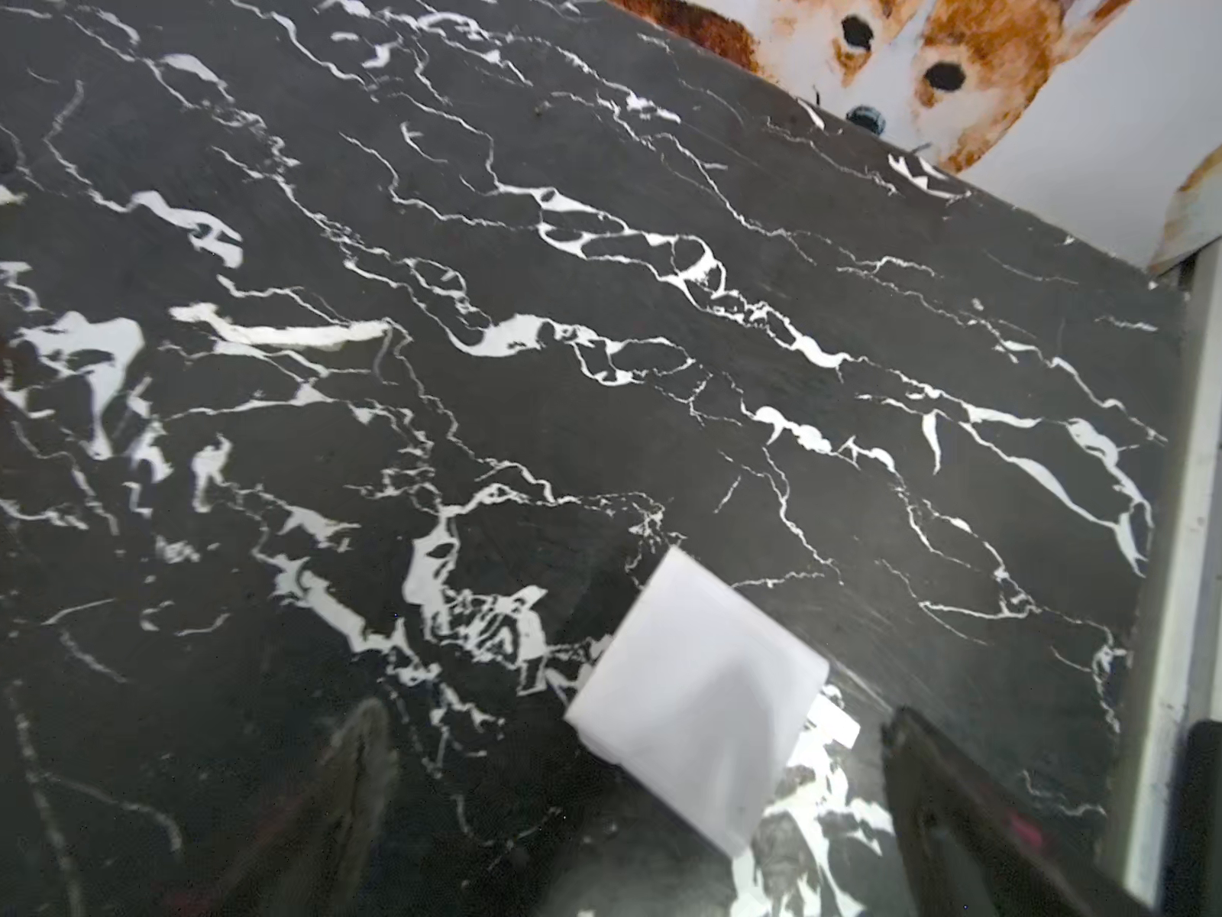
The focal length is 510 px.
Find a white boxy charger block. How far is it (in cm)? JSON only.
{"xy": [689, 708], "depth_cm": 12.3}
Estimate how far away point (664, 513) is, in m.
0.171
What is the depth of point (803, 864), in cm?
14.1
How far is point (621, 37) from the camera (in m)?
0.251
